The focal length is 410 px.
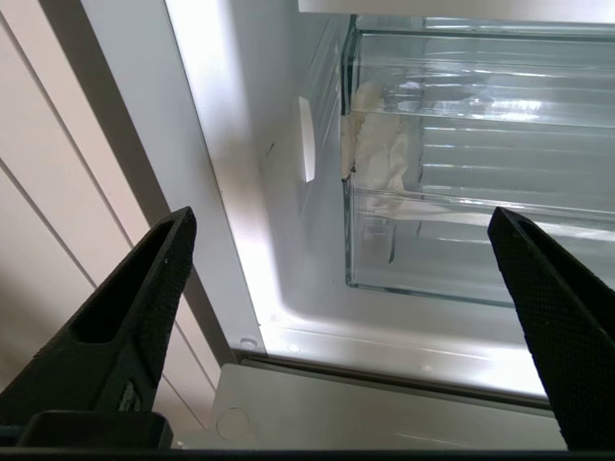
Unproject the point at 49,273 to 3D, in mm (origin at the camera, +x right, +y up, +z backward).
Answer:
(-190, -31, -305)

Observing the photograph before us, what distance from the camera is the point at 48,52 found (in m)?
0.165

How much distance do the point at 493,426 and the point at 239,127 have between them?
0.743ft

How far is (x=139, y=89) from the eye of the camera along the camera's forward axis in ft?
0.458

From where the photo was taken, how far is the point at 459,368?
0.246 m

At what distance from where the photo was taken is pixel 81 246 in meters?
0.268

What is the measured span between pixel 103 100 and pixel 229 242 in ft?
0.276

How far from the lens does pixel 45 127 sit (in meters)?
0.191

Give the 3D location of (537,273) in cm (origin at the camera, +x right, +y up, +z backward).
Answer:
(5.4, -1.0, -9.7)

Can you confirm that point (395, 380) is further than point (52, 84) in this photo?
Yes

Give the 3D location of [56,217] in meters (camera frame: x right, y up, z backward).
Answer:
(-0.150, 0.008, -0.248)

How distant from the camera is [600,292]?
0.281ft

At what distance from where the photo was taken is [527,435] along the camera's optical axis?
0.241 metres

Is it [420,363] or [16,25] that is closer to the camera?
[16,25]

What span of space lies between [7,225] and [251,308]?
169 millimetres

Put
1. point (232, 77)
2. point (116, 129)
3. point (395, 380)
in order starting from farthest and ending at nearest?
point (395, 380) → point (116, 129) → point (232, 77)

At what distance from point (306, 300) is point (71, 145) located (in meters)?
0.145

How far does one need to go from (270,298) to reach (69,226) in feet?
0.433

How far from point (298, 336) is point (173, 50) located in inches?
7.05

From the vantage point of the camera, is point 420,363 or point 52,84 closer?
point 52,84

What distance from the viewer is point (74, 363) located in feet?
0.230

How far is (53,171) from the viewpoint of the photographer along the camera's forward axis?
21.4 centimetres

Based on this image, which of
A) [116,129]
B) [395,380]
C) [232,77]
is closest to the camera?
[232,77]
